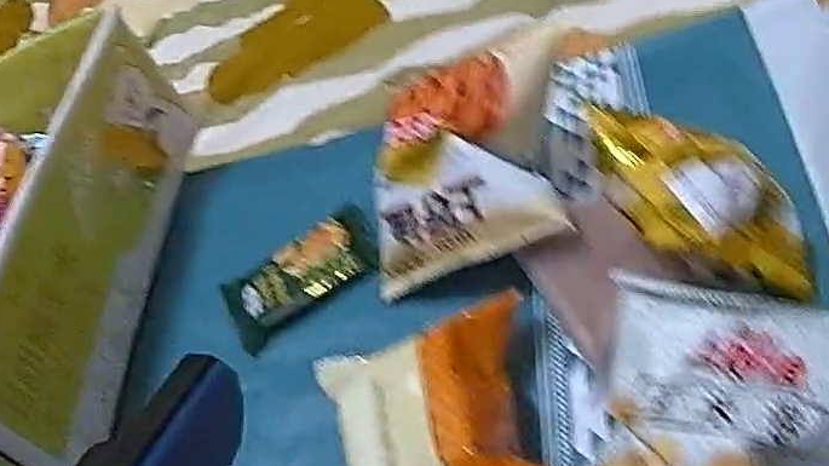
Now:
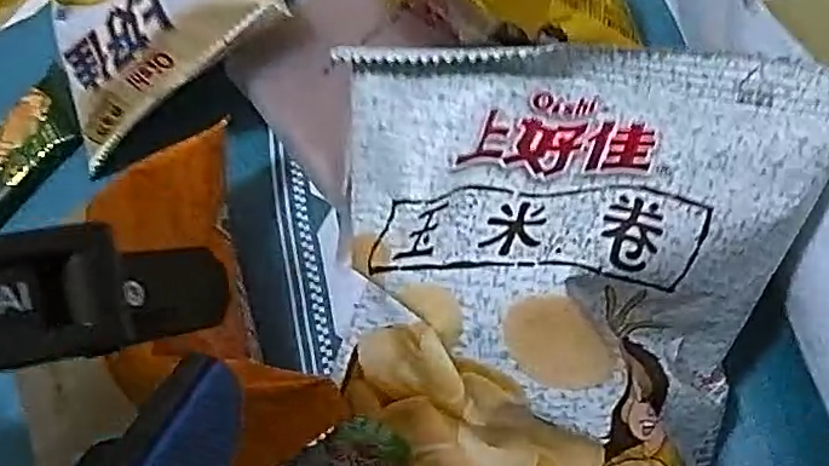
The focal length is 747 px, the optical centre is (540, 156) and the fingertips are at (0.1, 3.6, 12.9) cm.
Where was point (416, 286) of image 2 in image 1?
[654, 433]
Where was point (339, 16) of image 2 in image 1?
[606, 235]
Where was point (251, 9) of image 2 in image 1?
[544, 218]
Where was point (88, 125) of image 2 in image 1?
[390, 265]
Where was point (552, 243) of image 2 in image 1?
[740, 422]
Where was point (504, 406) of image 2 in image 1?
out of view
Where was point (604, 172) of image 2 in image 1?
[775, 384]
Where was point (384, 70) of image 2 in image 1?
[646, 294]
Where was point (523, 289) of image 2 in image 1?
[720, 445]
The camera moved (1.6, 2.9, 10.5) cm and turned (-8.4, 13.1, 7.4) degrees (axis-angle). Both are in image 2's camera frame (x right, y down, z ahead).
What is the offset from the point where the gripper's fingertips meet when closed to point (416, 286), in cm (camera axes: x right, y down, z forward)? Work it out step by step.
Match in image 1: (654, 433)
Lens distortion: too large to triangulate
Depth ≈ 14.9 cm
Right of the camera = (x − centre x) × depth / focal length = (416 − 540) × 14.9 / 747 = -2.5 cm
Down from the camera = (y − centre y) × depth / focal length = (286 − 156) × 14.9 / 747 = 2.6 cm
From the fingertips = (right, down, depth) − fingertips = (-2.5, 2.6, 14.9) − (0.1, 3.6, 12.9) = (-2.6, -1.0, 2.0) cm
Would the fingertips close on that exact spot? no
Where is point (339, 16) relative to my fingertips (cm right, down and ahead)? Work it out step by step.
Match in image 1: (606, 235)
Lens distortion: too large to triangulate
Depth ≈ 22.1 cm
Right of the camera ≈ -6.2 cm
Down from the camera ≈ -4.3 cm
From the fingertips = (right, down, depth) − fingertips = (-6.2, -4.3, 22.1) − (0.1, 3.6, 12.9) = (-6.3, -7.9, 9.2) cm
Would the fingertips close on that exact spot? no
